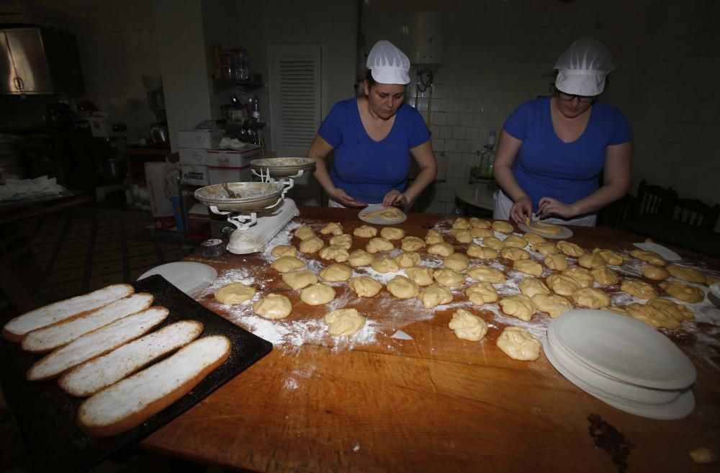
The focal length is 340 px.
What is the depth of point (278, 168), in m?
1.939
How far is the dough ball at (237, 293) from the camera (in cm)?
138.1
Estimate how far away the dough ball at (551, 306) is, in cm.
138.2
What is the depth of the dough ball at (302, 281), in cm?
151.2
